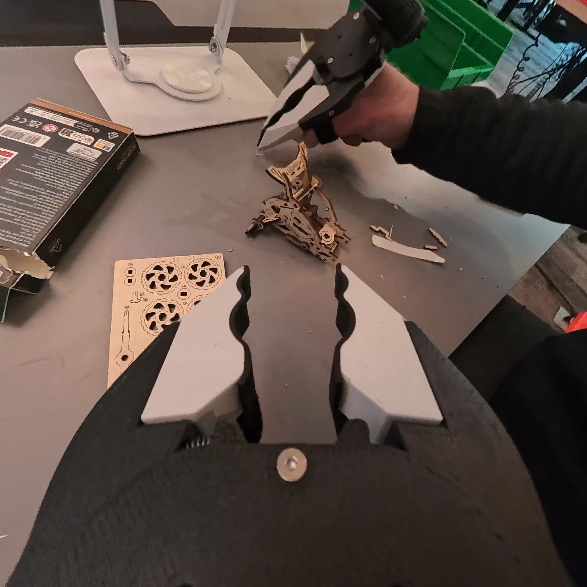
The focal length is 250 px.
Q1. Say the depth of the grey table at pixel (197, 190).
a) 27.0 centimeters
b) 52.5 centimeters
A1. a) 27.0 centimeters

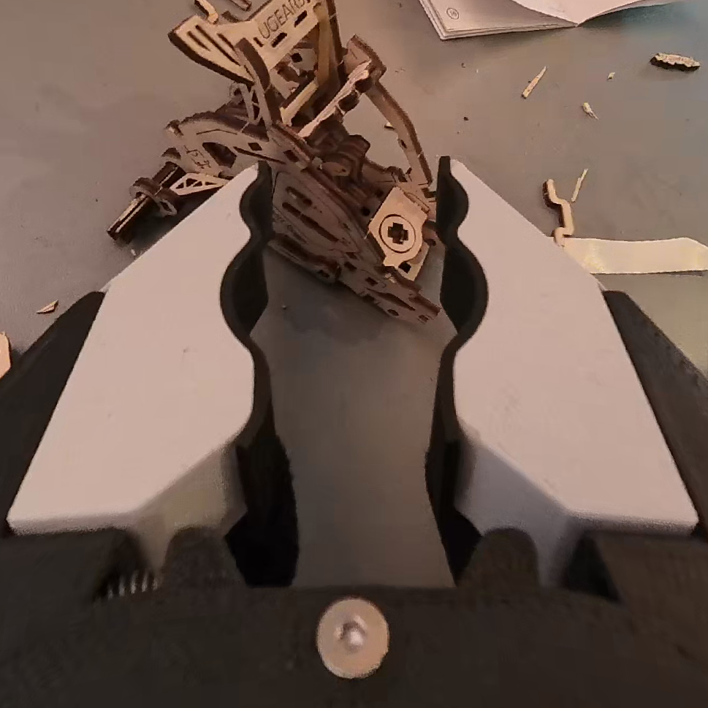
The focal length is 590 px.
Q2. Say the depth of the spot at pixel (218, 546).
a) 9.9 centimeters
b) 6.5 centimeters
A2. b) 6.5 centimeters

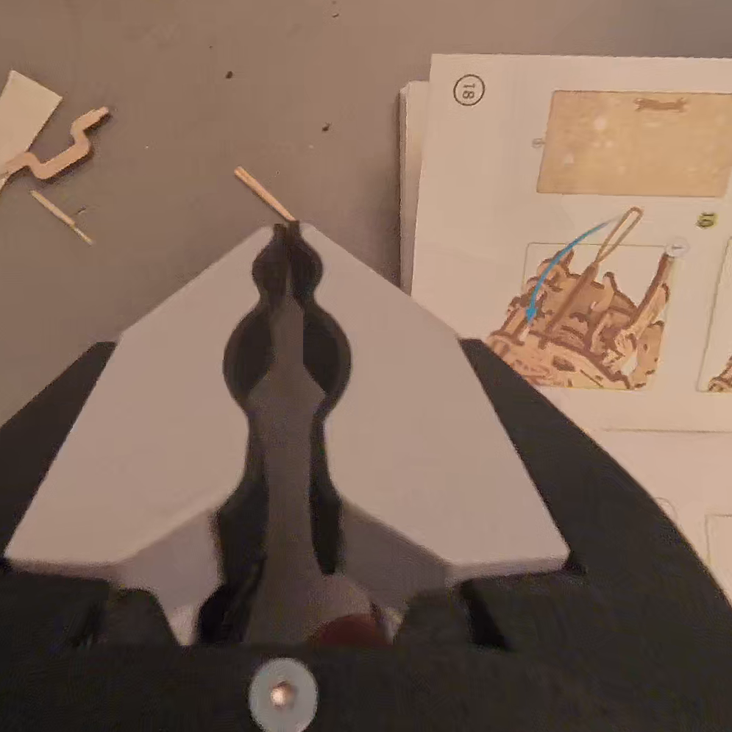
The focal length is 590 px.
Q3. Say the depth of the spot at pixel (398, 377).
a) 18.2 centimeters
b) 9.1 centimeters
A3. b) 9.1 centimeters

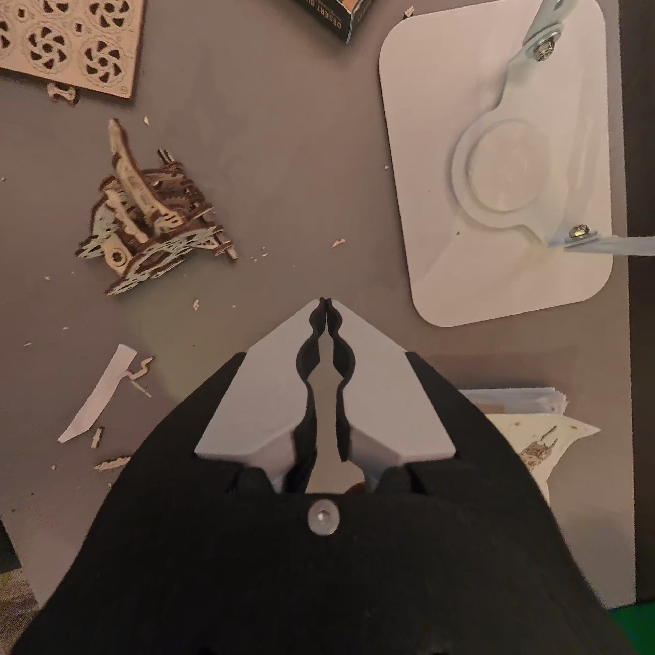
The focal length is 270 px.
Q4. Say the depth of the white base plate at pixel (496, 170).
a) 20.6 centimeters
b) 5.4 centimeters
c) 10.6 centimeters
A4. a) 20.6 centimeters

